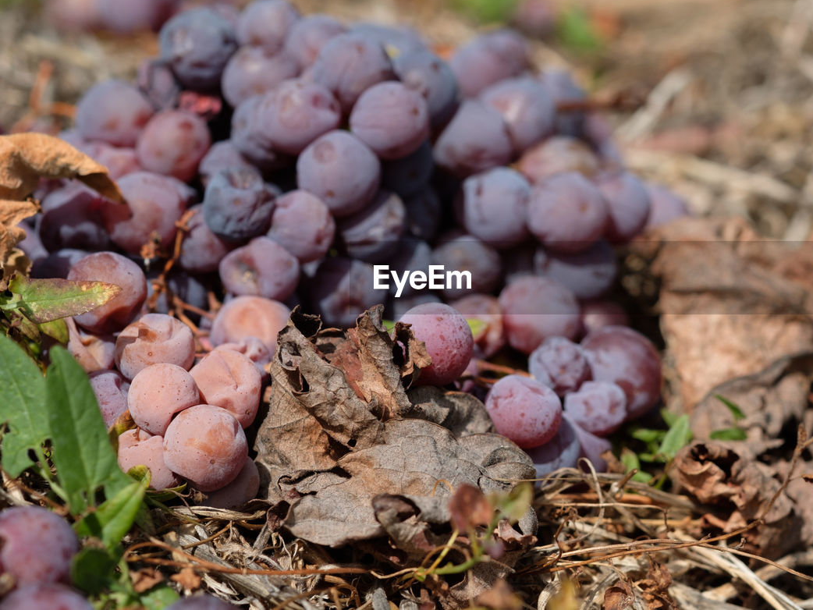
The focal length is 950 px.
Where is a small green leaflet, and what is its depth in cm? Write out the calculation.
Pixel: (58, 297)
Opposite edges: (11, 299), (120, 292)
Apparent size = sqrt((120 - 11)^2 + (299 - 292)^2) = 109 px
Real size ≈ 1.9 cm
Distance = focal length * real size / apparent size = 950 * 1.9 / 109 = 16.6 cm
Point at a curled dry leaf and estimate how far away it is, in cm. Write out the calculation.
Pixel: (370, 439)
Opposite edges: (273, 369), (523, 527)
Apparent size = sqrt((523 - 273)^2 + (527 - 369)^2) = 296 px
Real size ≈ 5.3 cm
Distance = focal length * real size / apparent size = 950 * 5.3 / 296 = 17.0 cm
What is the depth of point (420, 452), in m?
0.168
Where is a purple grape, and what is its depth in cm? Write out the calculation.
Pixel: (626, 365)
Opposite edges: (598, 331), (656, 403)
Apparent size = sqrt((656 - 598)^2 + (403 - 331)^2) = 92 px
Real size ≈ 2.0 cm
Distance = focal length * real size / apparent size = 950 * 2.0 / 92 = 20.7 cm
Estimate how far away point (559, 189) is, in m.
0.212
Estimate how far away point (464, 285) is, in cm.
21.4
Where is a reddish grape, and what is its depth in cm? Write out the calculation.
Pixel: (205, 446)
Opposite edges: (179, 413), (232, 480)
Apparent size = sqrt((232 - 179)^2 + (480 - 413)^2) = 85 px
Real size ≈ 1.5 cm
Distance = focal length * real size / apparent size = 950 * 1.5 / 85 = 16.8 cm
